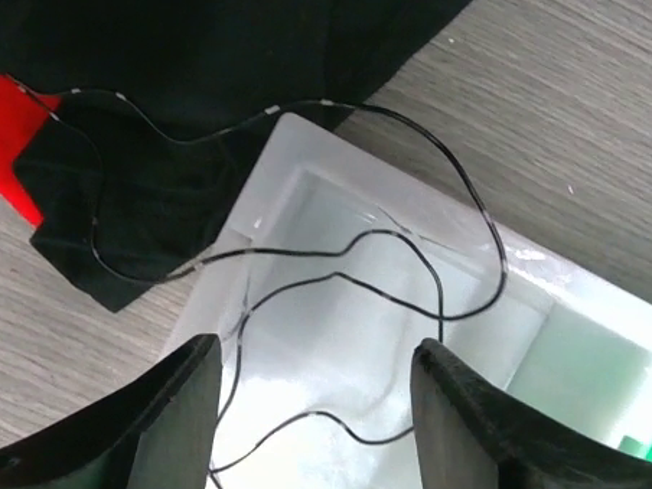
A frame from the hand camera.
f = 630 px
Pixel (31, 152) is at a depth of 0.208m.
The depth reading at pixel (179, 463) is 0.105m.
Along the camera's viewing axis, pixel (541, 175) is 0.231m out.
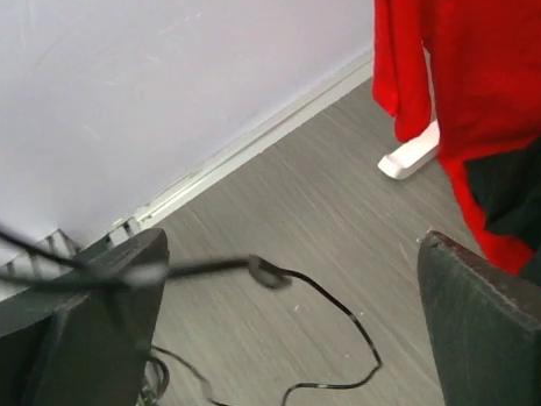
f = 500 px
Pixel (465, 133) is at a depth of 0.513m.
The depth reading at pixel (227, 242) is 0.615m.
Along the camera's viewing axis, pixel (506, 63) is 0.430m out.
